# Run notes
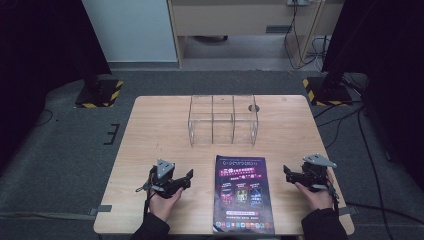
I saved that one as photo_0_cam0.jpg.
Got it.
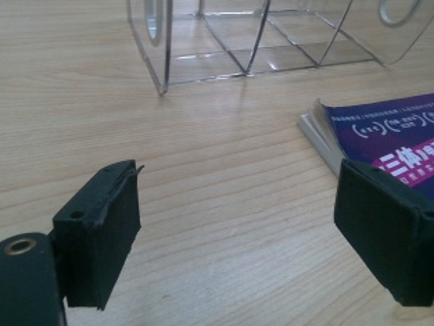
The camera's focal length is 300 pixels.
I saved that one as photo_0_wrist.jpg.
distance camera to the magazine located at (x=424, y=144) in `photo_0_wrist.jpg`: 0.226 m
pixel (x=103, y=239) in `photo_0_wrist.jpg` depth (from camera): 0.069 m
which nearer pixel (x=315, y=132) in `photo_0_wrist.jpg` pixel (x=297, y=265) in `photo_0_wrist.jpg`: pixel (x=297, y=265) in `photo_0_wrist.jpg`
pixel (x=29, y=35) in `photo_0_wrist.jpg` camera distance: 0.257 m
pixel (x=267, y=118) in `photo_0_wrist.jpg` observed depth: 0.234 m
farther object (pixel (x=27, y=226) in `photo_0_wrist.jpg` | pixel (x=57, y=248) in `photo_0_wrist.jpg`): pixel (x=27, y=226) in `photo_0_wrist.jpg`
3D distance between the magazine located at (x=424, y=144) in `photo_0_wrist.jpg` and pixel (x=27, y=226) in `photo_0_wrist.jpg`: 0.267 m
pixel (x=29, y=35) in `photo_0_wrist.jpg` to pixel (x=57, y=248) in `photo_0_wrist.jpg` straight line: 0.266 m
